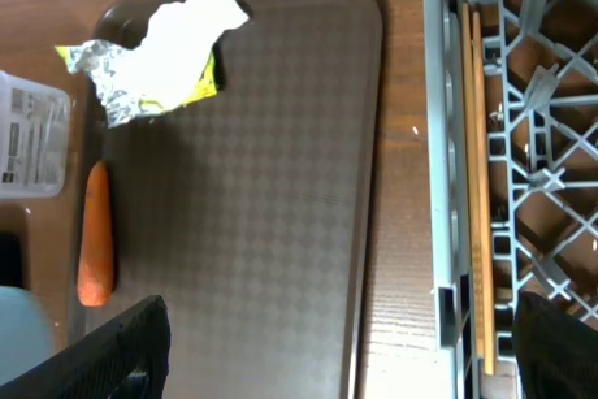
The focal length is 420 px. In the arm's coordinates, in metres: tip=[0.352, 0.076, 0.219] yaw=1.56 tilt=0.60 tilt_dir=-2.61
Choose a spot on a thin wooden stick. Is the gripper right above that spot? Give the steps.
Thin wooden stick: at (489, 303)
Going straight down, the gripper lands at: (427, 263)
Gap right in the picture ≈ 0.029 m
Gap up in the picture ≈ -0.033 m
Picture right, in the arm's axes = (cos(yaw), sin(yaw)) = (cos(1.56), sin(1.56)) = (0.011, 1.000)
Picture up, in the arm's axes = (-sin(yaw), cos(yaw)) = (-1.000, 0.011)
Move = gap right · picture right + gap up · picture up = 0.029 · (0.011, 1.000) + (-0.033) · (-1.000, 0.011) = (0.033, 0.029) m
New position = tip + move = (0.352, 0.076) + (0.033, 0.029) = (0.385, 0.105) m
Length of the move = √(0.033² + 0.029²) = 0.044 m
Lined up (within 0.02 m)? 0.044 ≥ 0.02, so no
